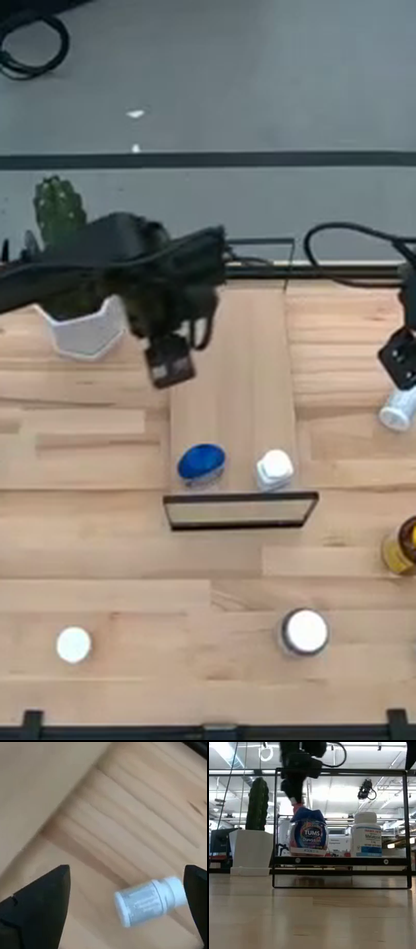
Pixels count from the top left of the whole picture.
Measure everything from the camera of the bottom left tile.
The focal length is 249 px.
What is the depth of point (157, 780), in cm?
41.6
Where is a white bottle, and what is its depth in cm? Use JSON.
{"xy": [148, 900], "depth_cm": 33.7}
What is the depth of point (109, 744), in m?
0.38
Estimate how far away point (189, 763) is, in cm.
42.3
